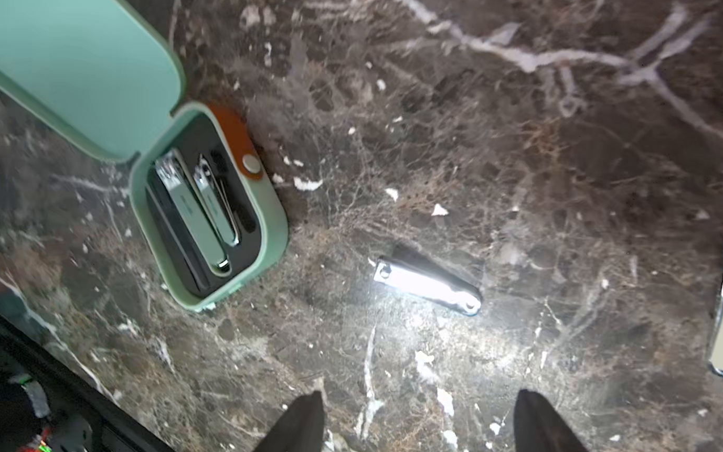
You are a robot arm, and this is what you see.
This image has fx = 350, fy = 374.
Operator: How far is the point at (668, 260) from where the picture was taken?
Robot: 0.132 m
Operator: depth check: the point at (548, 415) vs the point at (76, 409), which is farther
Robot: The point at (76, 409)
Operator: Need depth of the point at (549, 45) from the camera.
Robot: 0.143 m
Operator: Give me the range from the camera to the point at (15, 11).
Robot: 0.226 m
